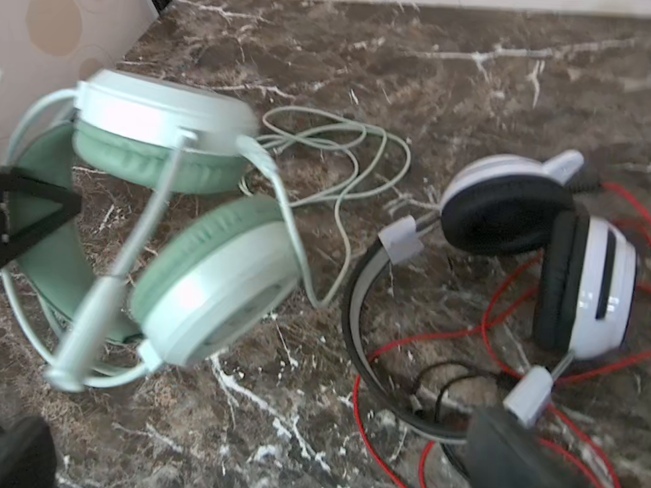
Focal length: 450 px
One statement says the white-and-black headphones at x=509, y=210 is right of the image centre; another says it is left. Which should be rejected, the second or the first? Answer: the second
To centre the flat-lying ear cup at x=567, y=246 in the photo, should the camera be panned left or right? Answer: right
